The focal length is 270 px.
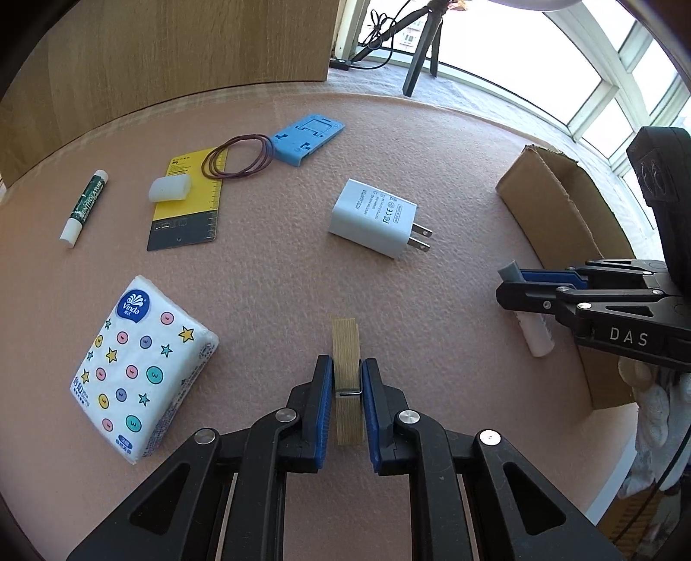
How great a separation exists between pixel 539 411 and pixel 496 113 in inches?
20.35

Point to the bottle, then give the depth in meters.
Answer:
(538, 337), 0.156 meters

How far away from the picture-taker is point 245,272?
141mm

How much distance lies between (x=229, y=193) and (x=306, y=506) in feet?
0.636

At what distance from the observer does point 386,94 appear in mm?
273

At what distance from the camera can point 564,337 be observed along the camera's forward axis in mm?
174

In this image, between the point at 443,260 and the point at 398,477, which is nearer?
the point at 398,477

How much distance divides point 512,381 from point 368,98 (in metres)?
0.323

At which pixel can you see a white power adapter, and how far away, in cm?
(372, 216), 14.5 cm

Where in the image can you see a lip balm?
(83, 207)

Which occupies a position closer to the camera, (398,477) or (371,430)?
(371,430)

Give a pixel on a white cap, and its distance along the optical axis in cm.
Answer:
(170, 189), 13.9 cm

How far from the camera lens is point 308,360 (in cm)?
13.0

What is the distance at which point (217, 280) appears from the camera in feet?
0.445

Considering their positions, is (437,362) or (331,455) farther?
(437,362)

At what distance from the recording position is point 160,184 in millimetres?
137

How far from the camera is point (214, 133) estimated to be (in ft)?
0.603

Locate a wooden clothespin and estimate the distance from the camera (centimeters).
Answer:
[346,345], 12.2 centimeters

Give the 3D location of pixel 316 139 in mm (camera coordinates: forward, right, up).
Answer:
(190, -25, 127)

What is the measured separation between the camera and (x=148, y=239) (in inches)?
5.30

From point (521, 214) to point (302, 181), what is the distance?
7.88 inches

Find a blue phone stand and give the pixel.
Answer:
(308,136)

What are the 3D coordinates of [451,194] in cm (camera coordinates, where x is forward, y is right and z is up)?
(20.4, 8.9, 8.5)
